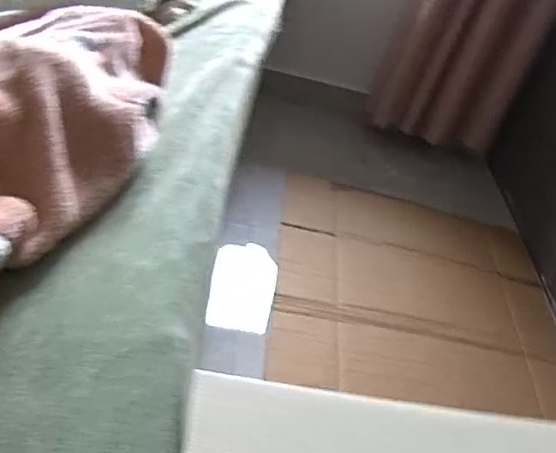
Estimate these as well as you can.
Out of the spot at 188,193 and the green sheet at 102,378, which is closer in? green sheet at 102,378
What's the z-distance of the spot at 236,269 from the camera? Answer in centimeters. 104.1
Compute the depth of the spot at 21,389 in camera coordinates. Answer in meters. 0.252
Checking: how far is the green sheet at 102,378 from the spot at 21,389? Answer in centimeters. 4.7
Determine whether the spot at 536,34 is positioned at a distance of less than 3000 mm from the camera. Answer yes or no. yes
